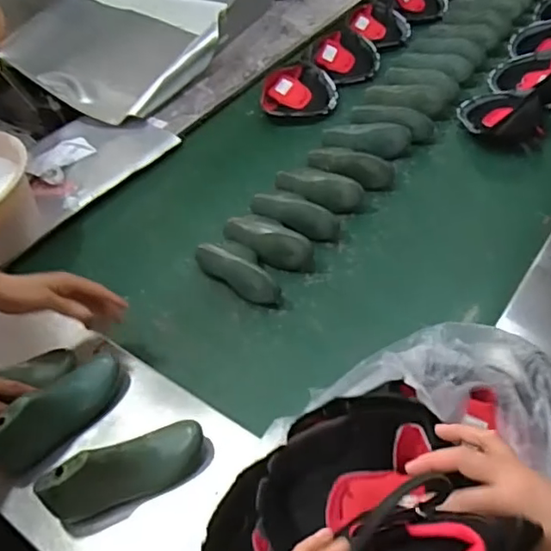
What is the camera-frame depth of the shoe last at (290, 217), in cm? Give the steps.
Edges: (254, 194), (339, 234)
Real span parallel to the image plane ~ 16.6 cm
Span in the image = sqrt((339 - 254)**2 + (234 - 194)**2) = 94 px
Focal length ~ 570 px
Distance = focal length * real span / span in the image = 570 * 16.6 / 94 = 100.7 cm
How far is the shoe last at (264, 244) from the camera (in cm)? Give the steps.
Edges: (225, 224), (315, 266)
Real span parallel to the image plane ~ 17.1 cm
Span in the image = sqrt((315 - 225)**2 + (266 - 224)**2) = 99 px
Distance = focal length * real span / span in the image = 570 * 17.1 / 99 = 98.5 cm
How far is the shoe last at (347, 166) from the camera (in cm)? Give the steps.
Edges: (309, 151), (393, 185)
Real span parallel to the image plane ~ 17.3 cm
Span in the image = sqrt((393 - 309)**2 + (185 - 151)**2) = 91 px
Distance = focal length * real span / span in the image = 570 * 17.3 / 91 = 108.4 cm
